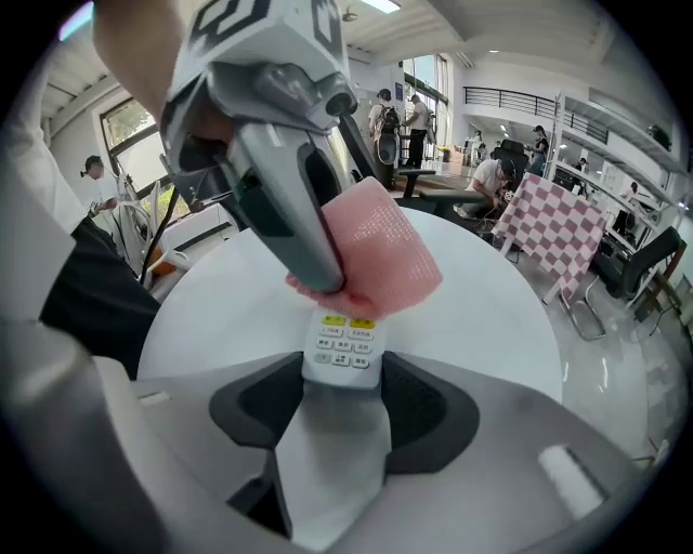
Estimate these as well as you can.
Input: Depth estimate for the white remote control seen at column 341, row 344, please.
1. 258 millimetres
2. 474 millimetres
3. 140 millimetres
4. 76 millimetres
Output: 4. 76 millimetres
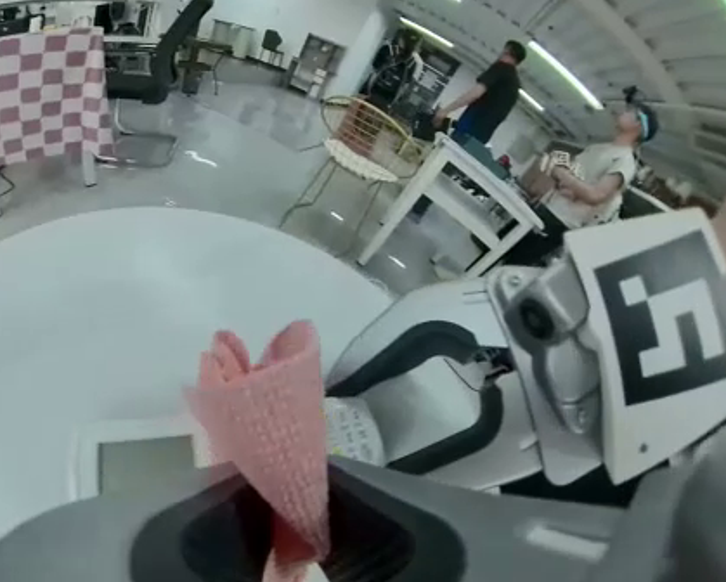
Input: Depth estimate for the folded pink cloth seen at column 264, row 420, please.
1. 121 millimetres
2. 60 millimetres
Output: 2. 60 millimetres
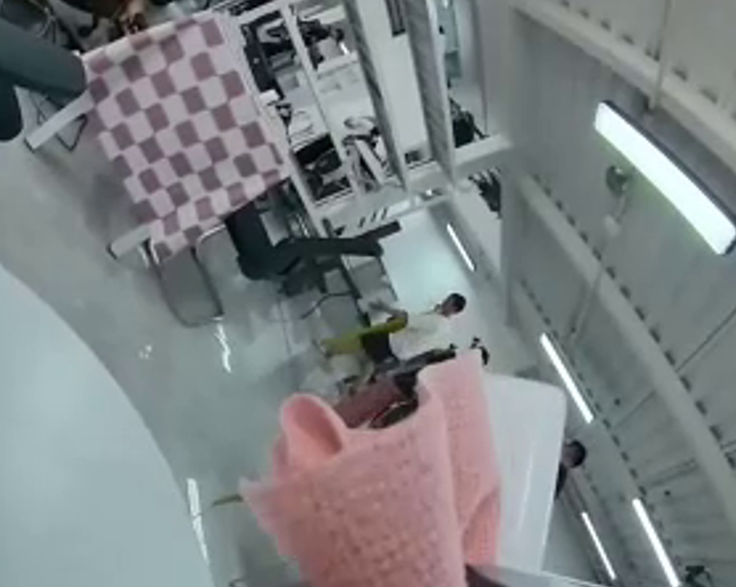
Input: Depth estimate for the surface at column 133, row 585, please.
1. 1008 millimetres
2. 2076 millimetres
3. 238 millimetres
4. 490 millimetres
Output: 3. 238 millimetres
